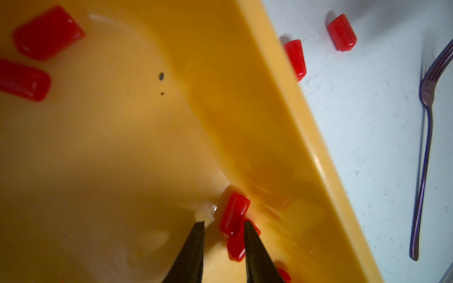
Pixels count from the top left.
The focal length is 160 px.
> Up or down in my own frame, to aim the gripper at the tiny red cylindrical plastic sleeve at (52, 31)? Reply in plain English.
In the gripper's own frame, pointing straight at the tiny red cylindrical plastic sleeve at (52, 31) requires the gripper to move up.
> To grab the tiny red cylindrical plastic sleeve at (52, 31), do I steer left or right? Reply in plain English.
The tiny red cylindrical plastic sleeve at (52, 31) lies to the gripper's left.
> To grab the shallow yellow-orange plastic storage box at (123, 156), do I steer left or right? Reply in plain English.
The shallow yellow-orange plastic storage box at (123, 156) lies to the gripper's left.
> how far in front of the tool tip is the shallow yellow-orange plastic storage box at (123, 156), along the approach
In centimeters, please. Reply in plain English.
Depth-wise, along the approach, the shallow yellow-orange plastic storage box at (123, 156) lies in front of the fingers by 0.7 centimeters.
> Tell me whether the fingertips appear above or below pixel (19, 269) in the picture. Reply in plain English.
In the picture, the fingertips are above pixel (19, 269).
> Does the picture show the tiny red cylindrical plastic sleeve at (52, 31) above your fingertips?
Yes.
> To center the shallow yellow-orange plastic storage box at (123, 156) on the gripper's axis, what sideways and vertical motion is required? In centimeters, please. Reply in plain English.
To center the shallow yellow-orange plastic storage box at (123, 156) on the tool axis, the gripper moves 5.2 centimeters left and 4.3 centimeters up.
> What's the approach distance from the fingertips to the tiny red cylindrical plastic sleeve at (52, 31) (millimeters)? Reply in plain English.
In the pointing direction, the distance still to close between the jaws and the tiny red cylindrical plastic sleeve at (52, 31) is 16 millimeters.
